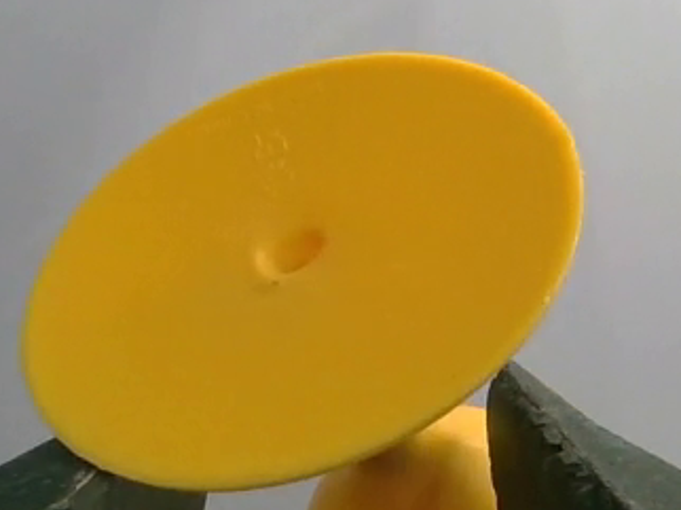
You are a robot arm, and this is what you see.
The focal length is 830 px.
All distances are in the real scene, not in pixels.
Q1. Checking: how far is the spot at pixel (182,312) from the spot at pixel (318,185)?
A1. 0.026m

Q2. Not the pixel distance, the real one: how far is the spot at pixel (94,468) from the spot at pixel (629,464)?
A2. 0.062m

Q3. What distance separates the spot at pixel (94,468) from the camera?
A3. 0.095m

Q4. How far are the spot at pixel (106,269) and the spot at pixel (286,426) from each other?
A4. 0.040m

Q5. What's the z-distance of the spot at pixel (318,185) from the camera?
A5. 0.117m

